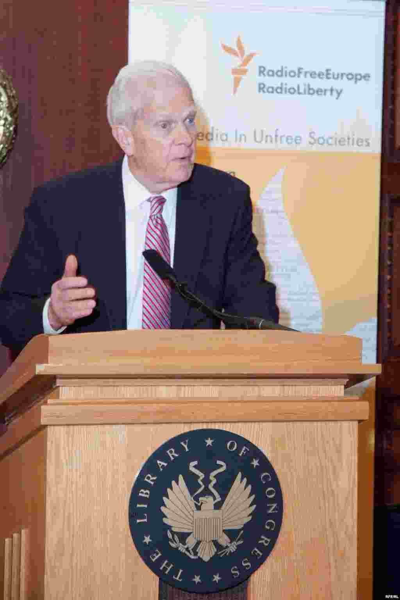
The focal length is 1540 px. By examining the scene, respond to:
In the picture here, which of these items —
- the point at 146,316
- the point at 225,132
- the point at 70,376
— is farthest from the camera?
the point at 225,132

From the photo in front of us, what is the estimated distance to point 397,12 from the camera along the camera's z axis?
7.80 meters

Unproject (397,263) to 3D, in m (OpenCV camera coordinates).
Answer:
(1.00, -0.18, 7.75)

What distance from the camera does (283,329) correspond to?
3.07 metres

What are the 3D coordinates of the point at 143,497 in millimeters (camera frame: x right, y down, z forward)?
(-96, 334, 2598)

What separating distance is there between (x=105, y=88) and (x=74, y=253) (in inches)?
114

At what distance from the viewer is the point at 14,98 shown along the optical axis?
733cm

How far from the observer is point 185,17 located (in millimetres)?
7128

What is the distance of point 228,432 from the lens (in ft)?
8.79

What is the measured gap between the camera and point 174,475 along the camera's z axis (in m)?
2.61

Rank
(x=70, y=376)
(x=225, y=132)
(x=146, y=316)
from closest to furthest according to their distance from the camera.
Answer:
(x=70, y=376) < (x=146, y=316) < (x=225, y=132)

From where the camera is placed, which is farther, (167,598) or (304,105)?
(304,105)

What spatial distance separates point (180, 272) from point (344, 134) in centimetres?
283

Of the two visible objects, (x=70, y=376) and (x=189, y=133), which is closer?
(x=70, y=376)

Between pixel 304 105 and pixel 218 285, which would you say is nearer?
pixel 218 285

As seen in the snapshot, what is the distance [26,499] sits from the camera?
9.42 feet

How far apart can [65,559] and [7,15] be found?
204 inches

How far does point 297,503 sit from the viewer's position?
274 centimetres

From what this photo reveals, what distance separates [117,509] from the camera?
102 inches

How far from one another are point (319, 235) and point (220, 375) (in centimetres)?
468

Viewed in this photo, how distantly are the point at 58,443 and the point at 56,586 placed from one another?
24cm

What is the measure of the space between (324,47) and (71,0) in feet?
4.11

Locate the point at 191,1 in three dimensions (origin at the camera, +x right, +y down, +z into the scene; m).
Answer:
(-0.04, -1.38, 7.13)
